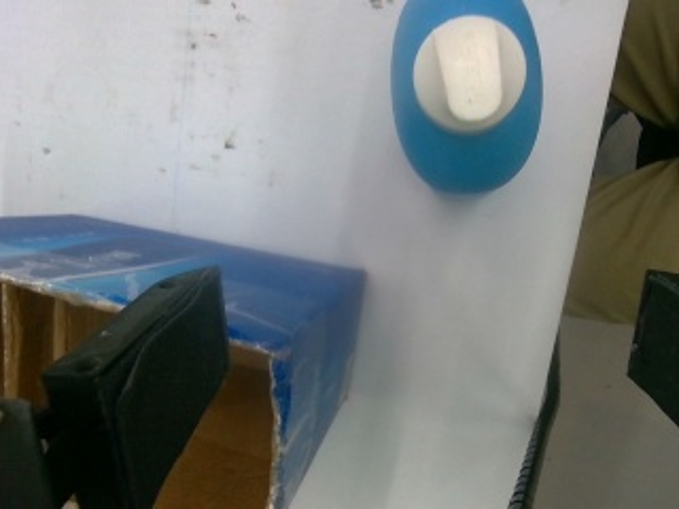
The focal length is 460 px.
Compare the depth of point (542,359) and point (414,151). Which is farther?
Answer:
Point (542,359) is further.
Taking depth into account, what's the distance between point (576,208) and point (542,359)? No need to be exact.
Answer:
Around 110 mm, point to point.
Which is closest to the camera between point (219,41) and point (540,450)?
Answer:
That's point (540,450).
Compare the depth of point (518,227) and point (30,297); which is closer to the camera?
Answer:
Point (30,297).
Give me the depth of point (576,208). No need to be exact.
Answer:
304 mm or so.
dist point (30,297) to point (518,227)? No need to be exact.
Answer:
approx 298 mm
